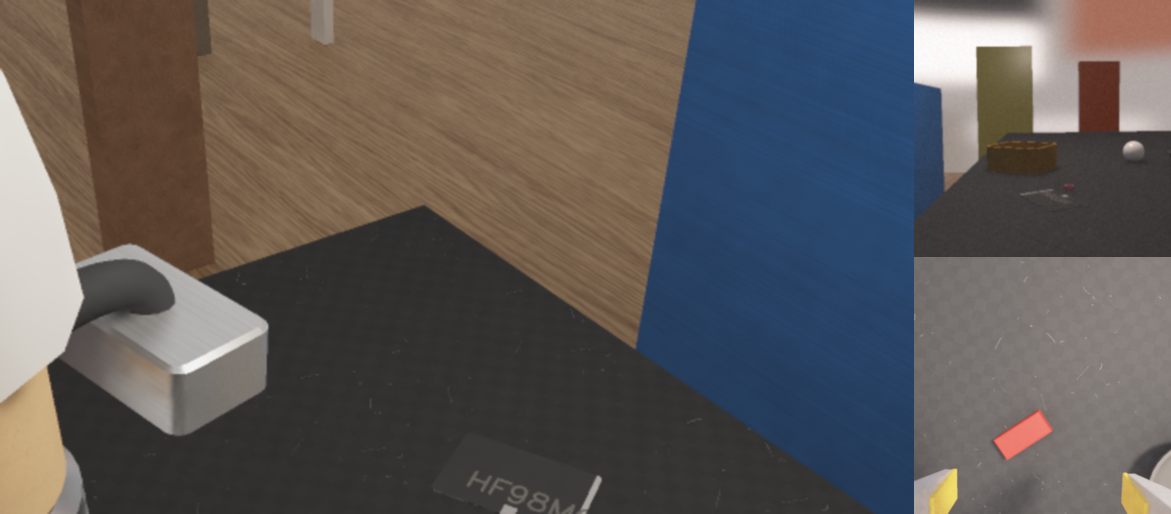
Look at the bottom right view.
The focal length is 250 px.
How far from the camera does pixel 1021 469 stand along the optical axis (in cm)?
23.7

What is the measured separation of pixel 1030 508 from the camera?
0.784 ft

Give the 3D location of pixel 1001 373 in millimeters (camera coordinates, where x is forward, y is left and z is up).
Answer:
(231, 37, 11)

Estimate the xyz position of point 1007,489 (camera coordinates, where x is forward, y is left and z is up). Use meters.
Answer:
(0.239, 0.033, -0.098)

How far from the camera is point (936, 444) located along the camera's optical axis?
0.238m

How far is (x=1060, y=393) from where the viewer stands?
0.230m

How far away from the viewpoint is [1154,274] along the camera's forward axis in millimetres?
220

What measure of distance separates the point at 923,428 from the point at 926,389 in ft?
0.121

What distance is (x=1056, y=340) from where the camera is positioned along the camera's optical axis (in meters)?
0.227

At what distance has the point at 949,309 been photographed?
0.748 ft

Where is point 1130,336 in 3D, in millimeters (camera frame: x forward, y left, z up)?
(224, -78, 43)

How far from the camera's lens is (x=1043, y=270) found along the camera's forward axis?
0.731 feet

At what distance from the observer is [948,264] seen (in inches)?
8.87

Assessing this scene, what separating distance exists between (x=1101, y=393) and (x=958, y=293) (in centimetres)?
15.7

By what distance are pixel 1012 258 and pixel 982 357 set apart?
0.092 meters

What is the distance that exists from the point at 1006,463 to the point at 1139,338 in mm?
166
